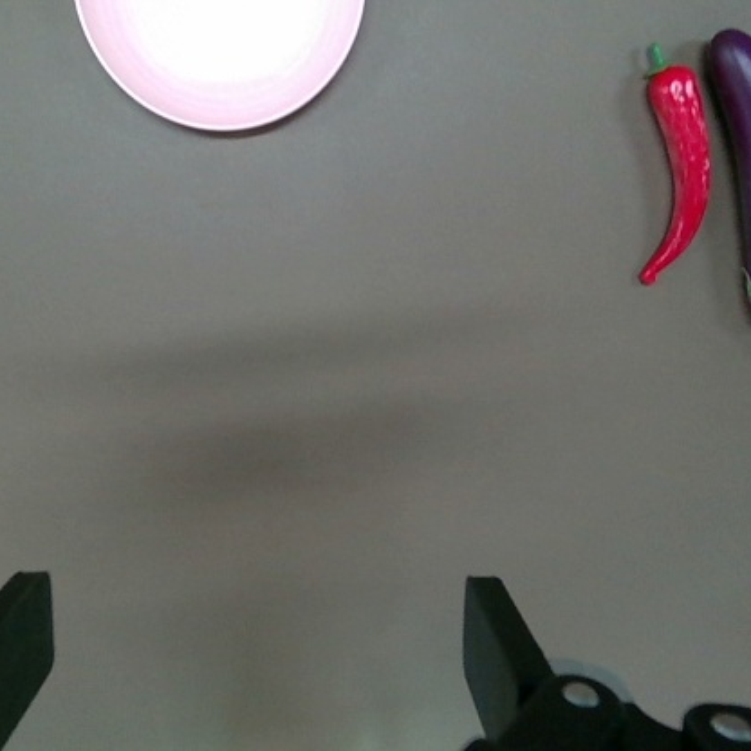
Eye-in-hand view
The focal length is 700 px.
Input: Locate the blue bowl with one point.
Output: not in view
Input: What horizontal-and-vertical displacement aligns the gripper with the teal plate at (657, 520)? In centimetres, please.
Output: not visible
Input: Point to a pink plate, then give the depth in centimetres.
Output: (219, 2), 48.8cm
